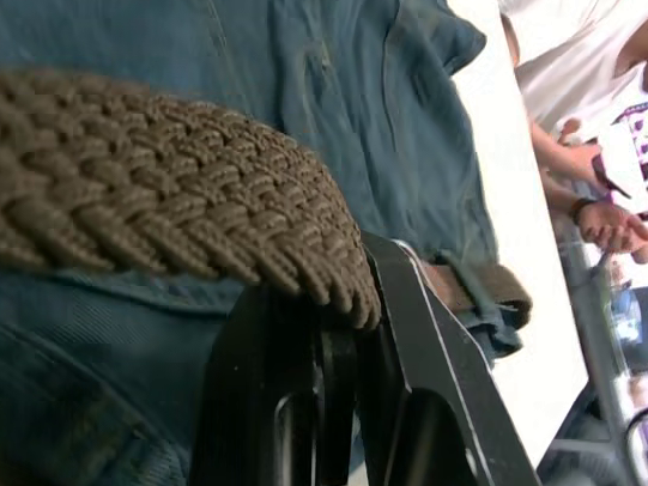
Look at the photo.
The nearer to the camera, of point (x=306, y=245) and point (x=95, y=328), is point (x=306, y=245).
The distance from the camera to point (x=259, y=351) is 6 centimeters.
The camera is separated from point (x=347, y=95) by 27 centimeters.
How much farther point (x=399, y=56) is than point (x=264, y=188) from the camera: 27 centimeters.
Looking through the camera, point (x=471, y=388) is about 6 centimeters away.
distance from point (x=264, y=188) to point (x=399, y=56) is roughly 31 centimeters
The estimated distance from point (x=347, y=95) to point (x=471, y=388) is 23 centimeters.
